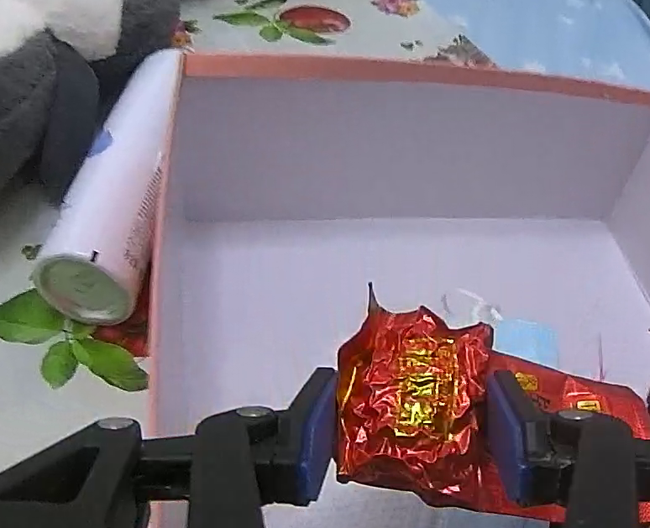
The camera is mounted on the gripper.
### distance camera pixel [212, 400]
Measure in inches. Reply in plain English.
The image puts pixel [212, 400] at a depth of 12.2 inches.

### Distance of pixel [154, 154] relative to pixel [47, 85] in inches? Reply in plain English.
Pixel [47, 85] and pixel [154, 154] sit about 3.4 inches from each other.

### distance camera pixel [154, 154]
Measure in inches. Reply in plain English.
Along the camera's viewing axis, pixel [154, 154] is 14.1 inches out.

### Tell me the distance between the camera and pixel [205, 203]. Measure in inches. Reply in plain English.
In camera coordinates, pixel [205, 203] has a depth of 14.7 inches.

### What distance is pixel [165, 323] from the camera at in inches? Reply in plain English.
The distance from the camera to pixel [165, 323] is 9.1 inches.

### Pixel [229, 129] and pixel [302, 452]: which is further from the camera? Reply in plain English.
Given pixel [229, 129] and pixel [302, 452], the farther one from the lens is pixel [229, 129].

### Distance, pixel [165, 323] to pixel [302, 452] in inches? Reply in plain English.
The distance of pixel [165, 323] from pixel [302, 452] is about 5.7 inches.

